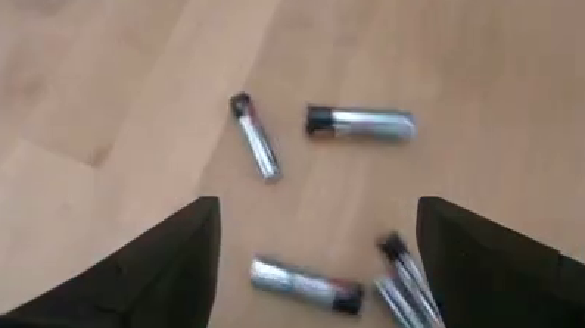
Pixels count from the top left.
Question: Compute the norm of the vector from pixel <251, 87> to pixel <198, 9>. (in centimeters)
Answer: about 5.4 cm

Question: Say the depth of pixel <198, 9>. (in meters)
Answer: about 0.249 m

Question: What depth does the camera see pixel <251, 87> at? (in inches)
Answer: about 9.4 in

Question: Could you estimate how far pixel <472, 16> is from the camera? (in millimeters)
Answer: about 245 mm

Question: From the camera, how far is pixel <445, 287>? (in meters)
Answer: about 0.096 m

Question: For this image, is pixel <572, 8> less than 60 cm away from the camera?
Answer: yes

